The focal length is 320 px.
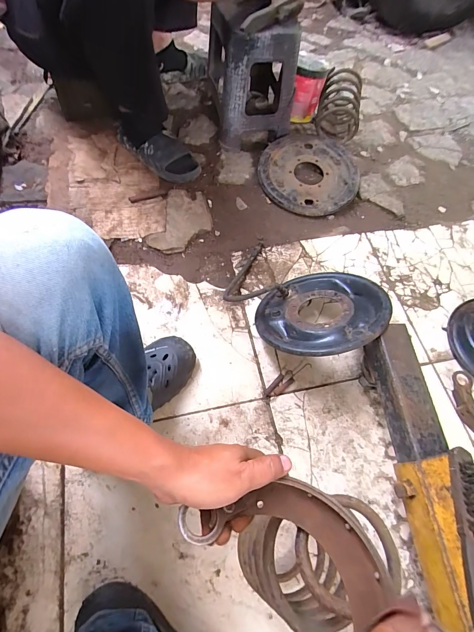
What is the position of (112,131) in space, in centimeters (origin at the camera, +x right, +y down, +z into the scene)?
(-36.2, -53.7, 94.0)

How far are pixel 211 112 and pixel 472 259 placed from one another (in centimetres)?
93.3

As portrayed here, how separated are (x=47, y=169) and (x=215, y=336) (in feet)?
2.188

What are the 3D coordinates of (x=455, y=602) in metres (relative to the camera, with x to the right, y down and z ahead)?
(0.284, 0.371, 0.420)

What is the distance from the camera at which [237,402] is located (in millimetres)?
679

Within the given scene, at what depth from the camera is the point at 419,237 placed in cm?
91.9

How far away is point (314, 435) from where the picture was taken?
65.7 centimetres

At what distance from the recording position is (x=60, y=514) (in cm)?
56.2

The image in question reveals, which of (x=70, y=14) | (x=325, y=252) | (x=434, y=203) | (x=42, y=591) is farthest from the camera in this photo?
(x=434, y=203)

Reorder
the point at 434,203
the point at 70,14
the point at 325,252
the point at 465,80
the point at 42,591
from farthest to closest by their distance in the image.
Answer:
the point at 465,80 > the point at 434,203 > the point at 325,252 > the point at 70,14 > the point at 42,591

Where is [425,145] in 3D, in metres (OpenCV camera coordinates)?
(0.638, -0.579, 1.097)

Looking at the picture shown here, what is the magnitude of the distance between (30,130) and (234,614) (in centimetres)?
124.5

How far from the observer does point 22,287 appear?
25.5 cm

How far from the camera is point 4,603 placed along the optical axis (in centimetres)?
49.8

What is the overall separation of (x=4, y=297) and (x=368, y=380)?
619 mm

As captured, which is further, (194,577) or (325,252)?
(325,252)

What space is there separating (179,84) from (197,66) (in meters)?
0.099

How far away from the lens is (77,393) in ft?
0.857

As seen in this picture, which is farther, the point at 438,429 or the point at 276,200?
the point at 276,200

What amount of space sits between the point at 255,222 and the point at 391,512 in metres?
0.737

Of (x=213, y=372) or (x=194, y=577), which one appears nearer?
(x=194, y=577)

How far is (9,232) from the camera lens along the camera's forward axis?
0.254 metres

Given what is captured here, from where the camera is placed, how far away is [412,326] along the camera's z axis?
789mm
